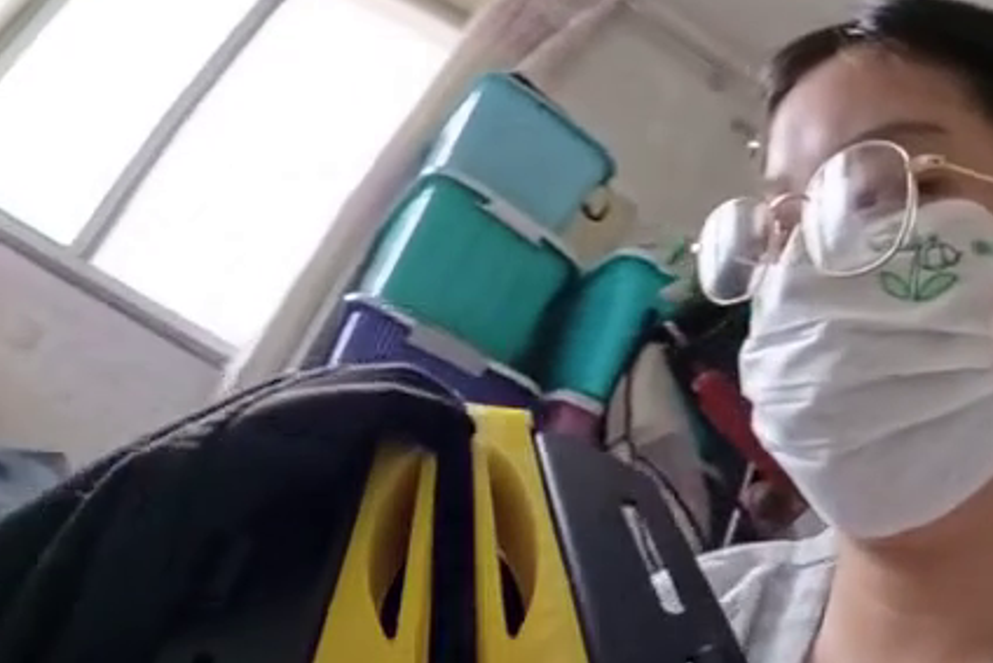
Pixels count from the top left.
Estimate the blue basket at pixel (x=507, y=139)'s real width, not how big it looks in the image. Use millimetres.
334 millimetres
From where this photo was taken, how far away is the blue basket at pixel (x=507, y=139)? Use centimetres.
134.0 centimetres
